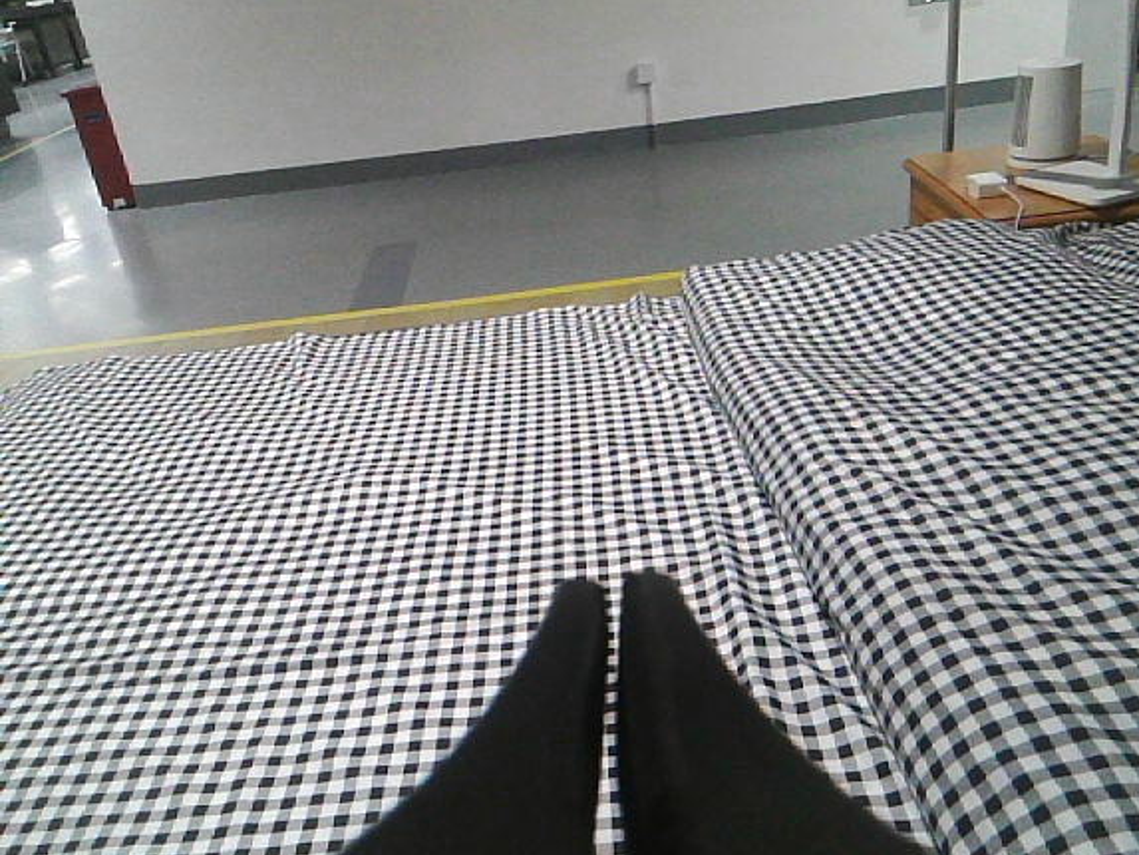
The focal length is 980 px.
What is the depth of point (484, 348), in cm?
139.6
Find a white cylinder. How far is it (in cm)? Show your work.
Location: (1048, 84)
Edges: (1045, 60), (1045, 162)
Size in the image = 162 − 60 = 102 px
Actual size ≈ 18.3 cm
Depth = focal length × actual size ÷ size in the image = 980 × 18.3 ÷ 102 = 175.8 cm
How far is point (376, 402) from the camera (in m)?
1.273
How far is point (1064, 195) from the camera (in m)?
1.694
